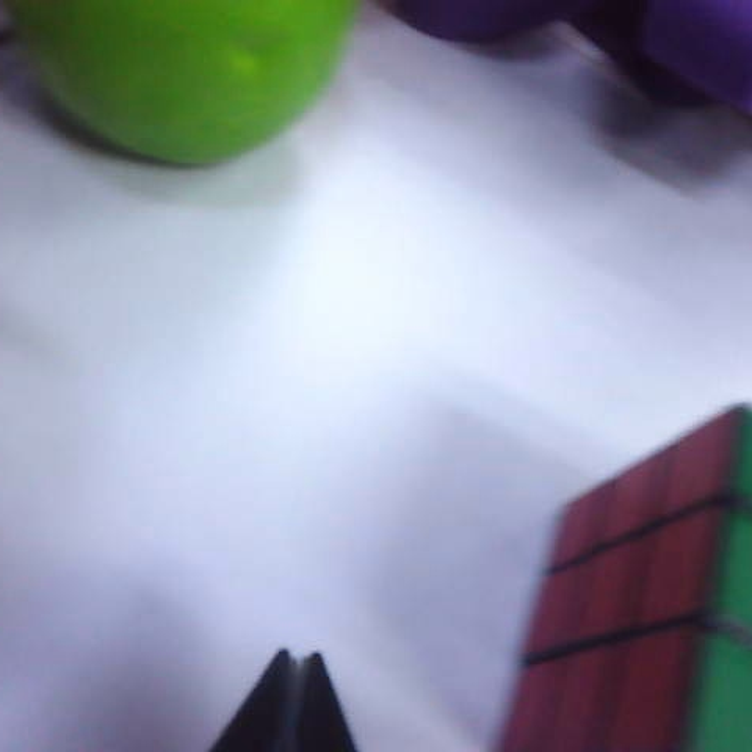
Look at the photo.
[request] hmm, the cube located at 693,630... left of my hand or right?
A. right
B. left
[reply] A
